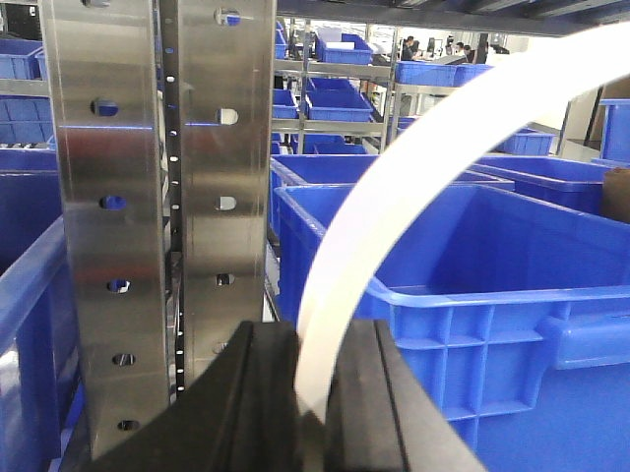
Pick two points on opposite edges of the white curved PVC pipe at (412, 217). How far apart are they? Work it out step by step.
True span ≈ 7.4 cm
Edges: (301, 345), (573, 35)
Span in the image = √((573 - 301)² + (345 - 35)²) = 412 px
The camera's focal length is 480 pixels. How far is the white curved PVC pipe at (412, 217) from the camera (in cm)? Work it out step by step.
Distance = focal length × true span / span in the image = 480 × 7.4 / 412 = 8.6 cm
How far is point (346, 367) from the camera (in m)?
0.093
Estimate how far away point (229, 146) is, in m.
0.250
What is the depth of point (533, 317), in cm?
30.3
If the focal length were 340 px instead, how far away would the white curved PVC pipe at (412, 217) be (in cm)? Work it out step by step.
Distance = focal length × true span / span in the image = 340 × 7.4 / 412 = 6.1 cm
